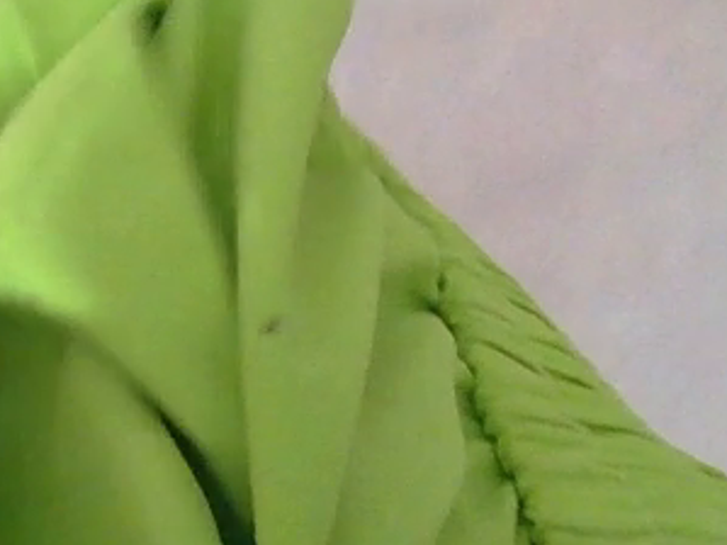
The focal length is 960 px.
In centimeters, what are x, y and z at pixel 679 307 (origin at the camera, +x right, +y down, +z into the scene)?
(11.5, 1.3, 36.8)

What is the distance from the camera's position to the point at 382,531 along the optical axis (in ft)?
0.28

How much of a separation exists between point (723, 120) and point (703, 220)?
4.5 centimetres

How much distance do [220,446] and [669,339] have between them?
31.0 centimetres

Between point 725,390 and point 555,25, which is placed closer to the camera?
point 725,390

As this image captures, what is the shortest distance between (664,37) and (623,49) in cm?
1.9

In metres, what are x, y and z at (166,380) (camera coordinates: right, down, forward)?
(-0.016, 0.009, 0.078)

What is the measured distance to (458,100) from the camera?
392 mm

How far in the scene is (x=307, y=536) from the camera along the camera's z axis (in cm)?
7.5

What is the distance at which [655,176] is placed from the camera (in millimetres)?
386

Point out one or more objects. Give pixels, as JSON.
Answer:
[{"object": "green shorts", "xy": [186, 327]}]

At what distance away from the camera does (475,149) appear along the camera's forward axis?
1.264 ft

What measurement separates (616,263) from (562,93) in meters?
0.07

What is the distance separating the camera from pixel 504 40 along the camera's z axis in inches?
15.89

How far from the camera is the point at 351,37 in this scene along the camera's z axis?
400 mm

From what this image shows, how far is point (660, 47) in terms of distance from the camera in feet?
1.33
